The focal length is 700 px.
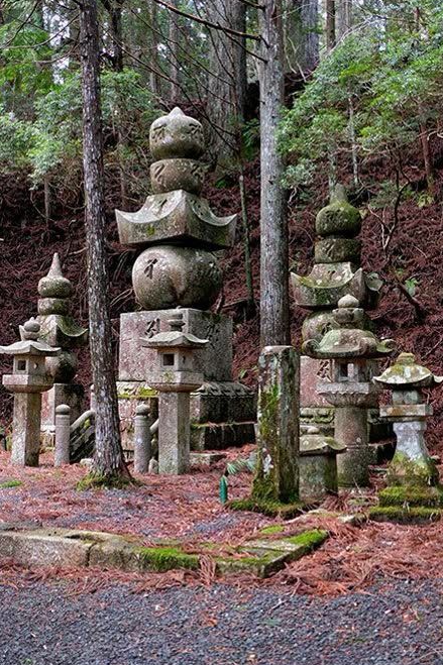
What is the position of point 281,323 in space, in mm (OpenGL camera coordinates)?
(1021, 155, -12072)

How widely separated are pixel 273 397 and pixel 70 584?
222 centimetres

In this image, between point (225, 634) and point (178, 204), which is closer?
point (225, 634)

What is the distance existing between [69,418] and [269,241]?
490 centimetres

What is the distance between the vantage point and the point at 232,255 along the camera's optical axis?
17520 millimetres

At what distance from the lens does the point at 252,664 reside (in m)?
3.28

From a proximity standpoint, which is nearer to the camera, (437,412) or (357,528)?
(357,528)

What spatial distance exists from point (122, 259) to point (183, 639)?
1451 centimetres

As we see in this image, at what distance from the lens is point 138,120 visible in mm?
15643

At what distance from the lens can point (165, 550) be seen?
15.3 ft

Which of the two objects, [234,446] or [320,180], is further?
[320,180]

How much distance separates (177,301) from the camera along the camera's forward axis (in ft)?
31.7

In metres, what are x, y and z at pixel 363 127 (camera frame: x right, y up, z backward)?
(2.37, 3.41, -11.75)

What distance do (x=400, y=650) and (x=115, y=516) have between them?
322cm

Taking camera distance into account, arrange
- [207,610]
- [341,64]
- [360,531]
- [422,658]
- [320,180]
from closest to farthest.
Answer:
[422,658] → [207,610] → [360,531] → [341,64] → [320,180]

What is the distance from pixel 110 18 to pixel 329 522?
1411 cm

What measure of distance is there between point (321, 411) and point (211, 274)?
240cm

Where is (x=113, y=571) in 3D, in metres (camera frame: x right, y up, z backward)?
(-0.72, -1.59, -4.68)

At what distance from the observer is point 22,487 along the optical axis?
24.5ft

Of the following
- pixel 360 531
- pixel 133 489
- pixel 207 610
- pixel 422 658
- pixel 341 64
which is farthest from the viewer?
pixel 341 64

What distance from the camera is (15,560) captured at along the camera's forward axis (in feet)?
16.7

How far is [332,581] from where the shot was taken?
13.9 feet

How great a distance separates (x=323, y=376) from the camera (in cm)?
959
